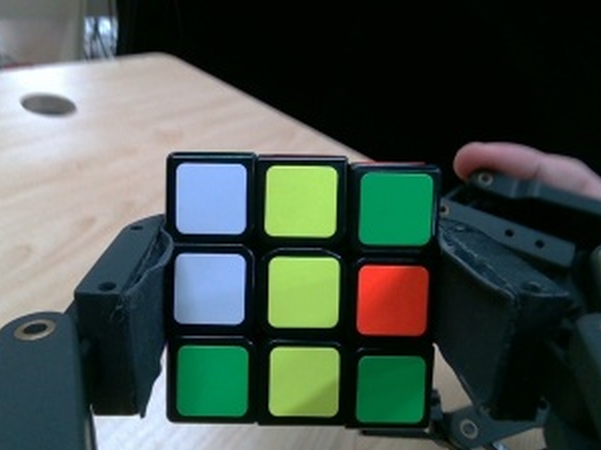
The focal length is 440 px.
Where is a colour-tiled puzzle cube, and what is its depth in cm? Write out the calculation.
Pixel: (301, 231)
Edge pixels: (294, 423), (304, 157)
Size in the image = sqrt((304 - 294)^2 + (423 - 157)^2) = 266 px
True size: about 5.6 cm
Distance from the camera = focal length * true size / size in the image = 440 * 5.6 / 266 = 9.3 cm
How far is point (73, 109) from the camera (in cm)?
42.5
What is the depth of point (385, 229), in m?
0.09
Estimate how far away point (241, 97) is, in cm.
57.4
